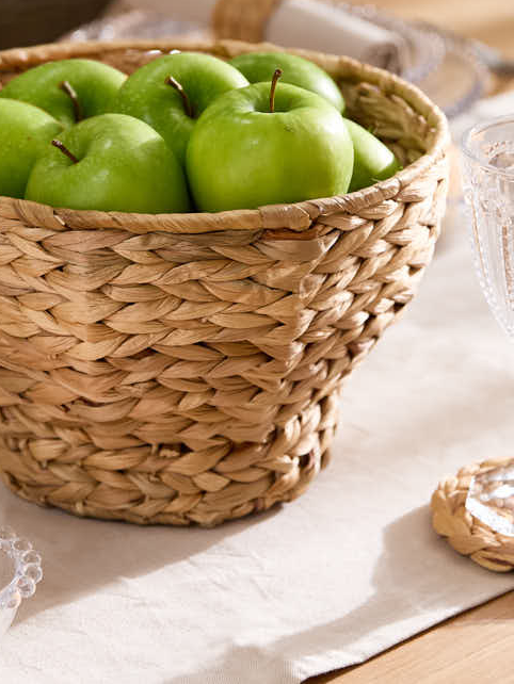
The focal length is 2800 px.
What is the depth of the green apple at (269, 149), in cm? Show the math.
Endpoints: (187, 146), (353, 146)
Real size ≈ 7.6 cm
Size in the image = 353 - 187 = 166 px
Distance = focal length * real size / size in the image = 2800 * 7.6 / 166 = 128.2 cm
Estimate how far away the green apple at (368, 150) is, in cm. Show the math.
Endpoints: (350, 119), (350, 191)
Real size ≈ 3.4 cm
Size in the image = 191 - 119 = 72 px
Distance = focal length * real size / size in the image = 2800 * 3.4 / 72 = 132.2 cm
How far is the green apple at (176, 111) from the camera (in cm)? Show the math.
Endpoints: (231, 65), (166, 143)
Real size ≈ 5.0 cm
Size in the image = sqrt((231 - 166)^2 + (143 - 65)^2) = 102 px
Distance = focal length * real size / size in the image = 2800 * 5.0 / 102 = 137.3 cm
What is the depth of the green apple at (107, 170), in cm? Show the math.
Endpoints: (27, 181), (187, 189)
Real size ≈ 7.4 cm
Size in the image = sqrt((187 - 27)^2 + (189 - 181)^2) = 160 px
Distance = focal length * real size / size in the image = 2800 * 7.4 / 160 = 129.5 cm
